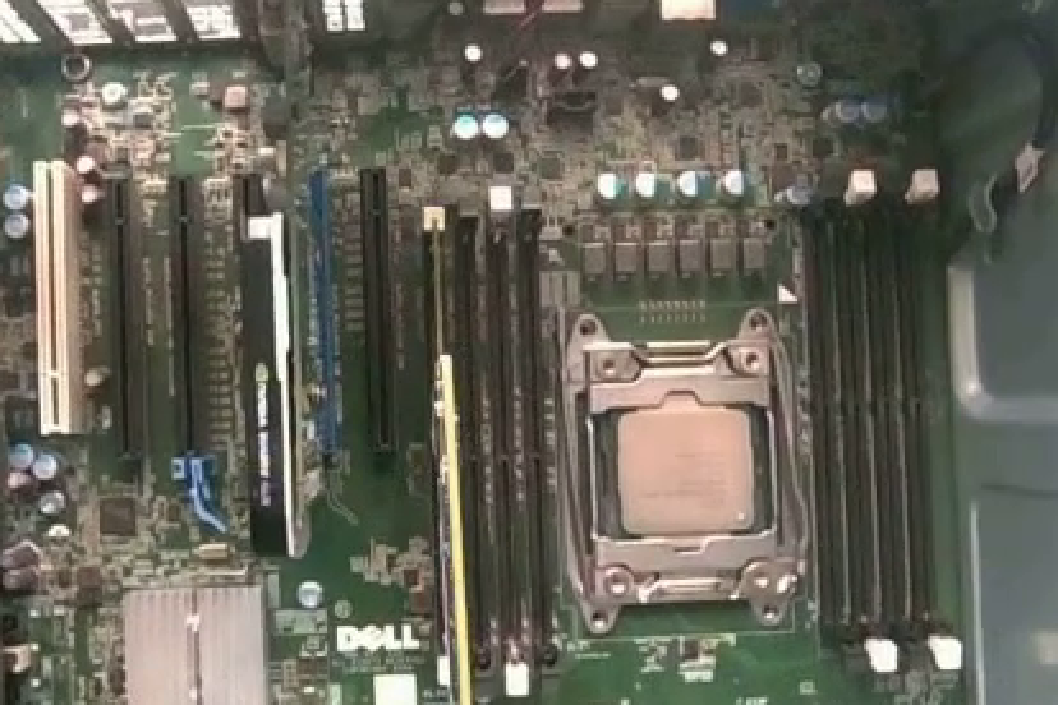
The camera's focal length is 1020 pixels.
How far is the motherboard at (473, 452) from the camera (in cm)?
33.0
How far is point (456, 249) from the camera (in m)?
0.325
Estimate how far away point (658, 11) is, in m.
0.307
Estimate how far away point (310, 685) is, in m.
0.328
